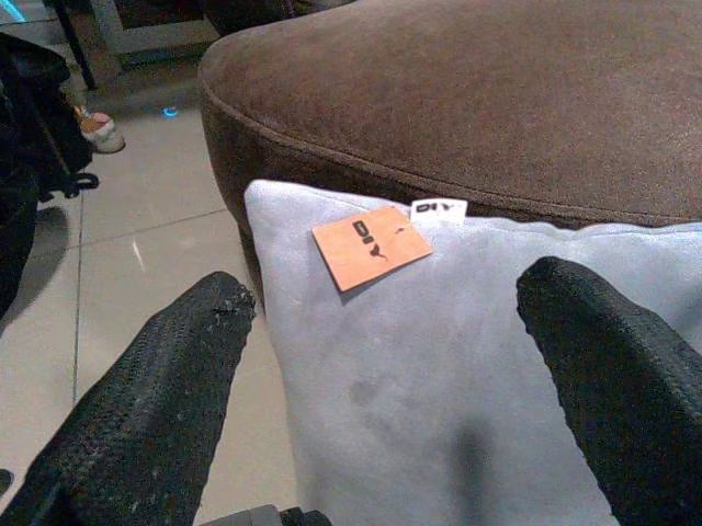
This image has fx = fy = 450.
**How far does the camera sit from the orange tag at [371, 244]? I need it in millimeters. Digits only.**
238

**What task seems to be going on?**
A gripper seems to be reaching for a grey cushion, perhaps to pick it up or move it.

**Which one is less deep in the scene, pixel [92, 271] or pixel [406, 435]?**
pixel [406, 435]

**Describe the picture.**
Two dark, textured gripper fingers are held open over a light grey cushion with orange and white DIY tags, beside a brown upholstered seat on a shiny tiled floor.

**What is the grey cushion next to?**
The grey cushion is next to a brown upholstered seat.

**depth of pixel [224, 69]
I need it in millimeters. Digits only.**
397

